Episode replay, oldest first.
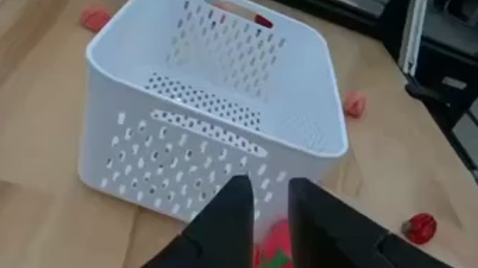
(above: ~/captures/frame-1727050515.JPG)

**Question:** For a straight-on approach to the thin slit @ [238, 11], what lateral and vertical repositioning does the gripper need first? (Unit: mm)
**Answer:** 4 mm to the left, then 10 mm up

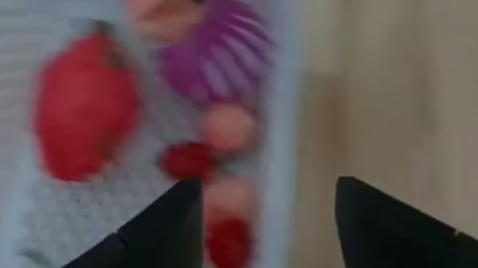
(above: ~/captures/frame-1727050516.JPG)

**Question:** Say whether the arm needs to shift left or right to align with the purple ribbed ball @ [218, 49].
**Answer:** left

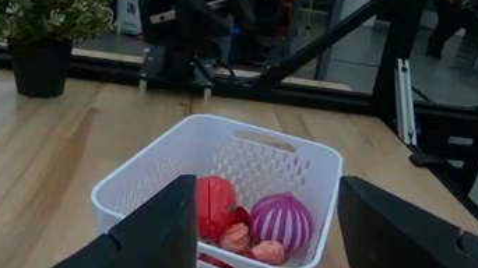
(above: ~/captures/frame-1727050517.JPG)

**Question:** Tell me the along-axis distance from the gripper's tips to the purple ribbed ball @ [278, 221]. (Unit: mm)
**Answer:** approx. 239 mm

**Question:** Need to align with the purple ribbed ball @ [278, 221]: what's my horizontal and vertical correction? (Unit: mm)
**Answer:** 31 mm to the right, then 156 mm down

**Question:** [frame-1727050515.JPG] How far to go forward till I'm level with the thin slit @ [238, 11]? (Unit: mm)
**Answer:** approx. 319 mm

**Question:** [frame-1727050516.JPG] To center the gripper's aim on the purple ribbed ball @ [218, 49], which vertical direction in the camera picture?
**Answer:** up

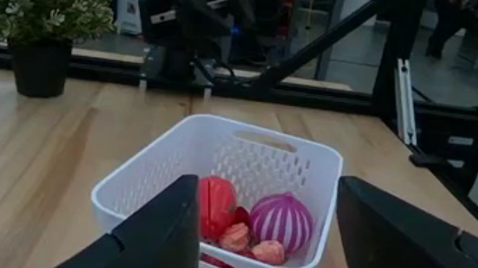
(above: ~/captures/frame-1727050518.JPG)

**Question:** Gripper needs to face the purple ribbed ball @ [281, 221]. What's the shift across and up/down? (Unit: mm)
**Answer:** 33 mm to the right, then 156 mm down

